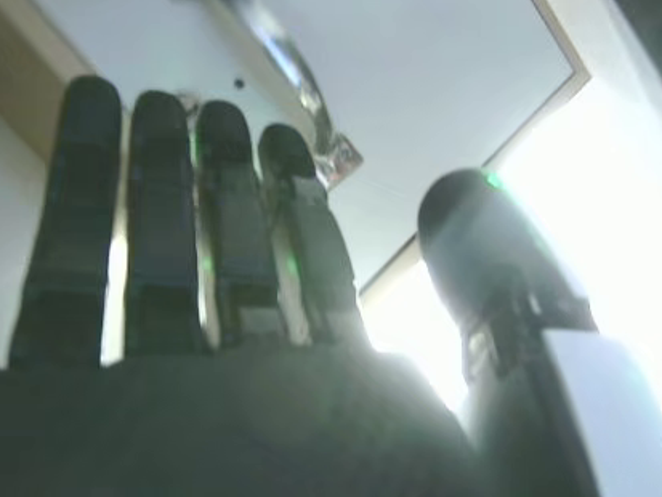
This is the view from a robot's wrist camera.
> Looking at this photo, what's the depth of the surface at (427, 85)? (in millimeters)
approx. 320 mm
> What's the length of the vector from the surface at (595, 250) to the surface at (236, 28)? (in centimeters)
approx. 48.7 cm
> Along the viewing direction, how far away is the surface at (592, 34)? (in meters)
approx. 0.615 m
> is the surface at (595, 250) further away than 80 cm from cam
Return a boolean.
false
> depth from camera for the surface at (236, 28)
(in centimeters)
approx. 26.7 cm
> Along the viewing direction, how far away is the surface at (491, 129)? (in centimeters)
approx. 33.5 cm
